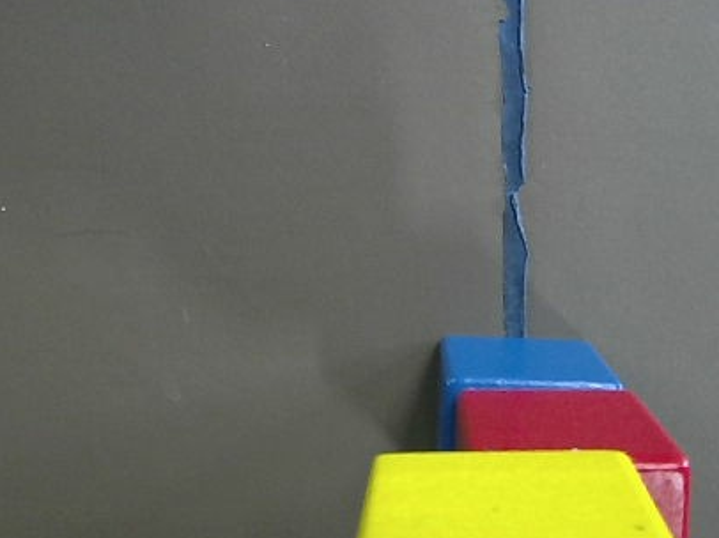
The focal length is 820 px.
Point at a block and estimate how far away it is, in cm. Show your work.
Position in the image: (471, 528)
Opposite edges: (360, 529), (668, 529)
Size in pixels = 668 - 360 = 308 px
True size ~ 5.1 cm
Depth = focal length * true size / size in pixels = 820 * 5.1 / 308 = 13.6 cm
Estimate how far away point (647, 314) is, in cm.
28.0
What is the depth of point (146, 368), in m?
0.274
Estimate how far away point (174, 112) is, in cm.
26.9
